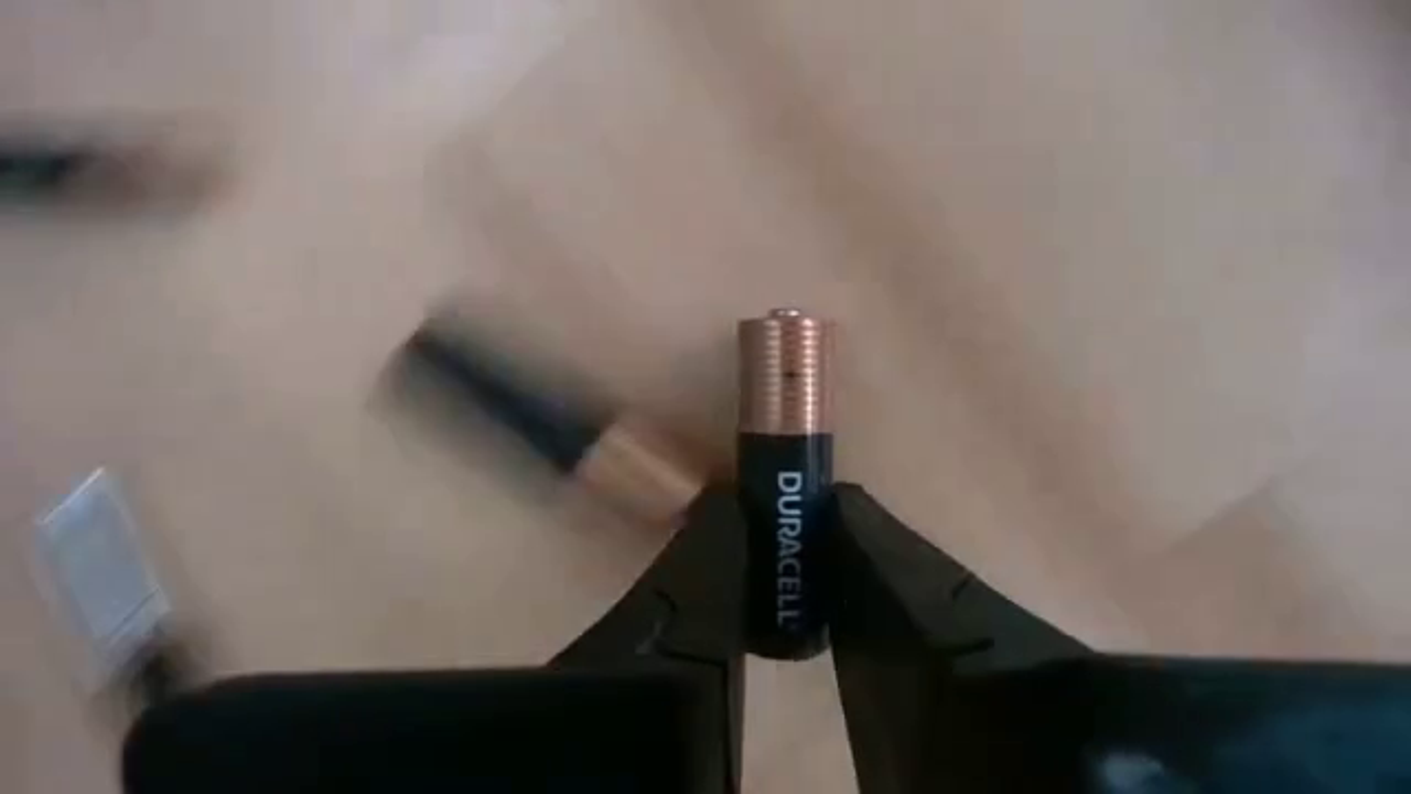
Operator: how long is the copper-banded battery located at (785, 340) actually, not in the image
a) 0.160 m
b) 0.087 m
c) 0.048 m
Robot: c
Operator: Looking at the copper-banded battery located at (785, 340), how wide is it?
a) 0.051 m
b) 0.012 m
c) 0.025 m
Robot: b
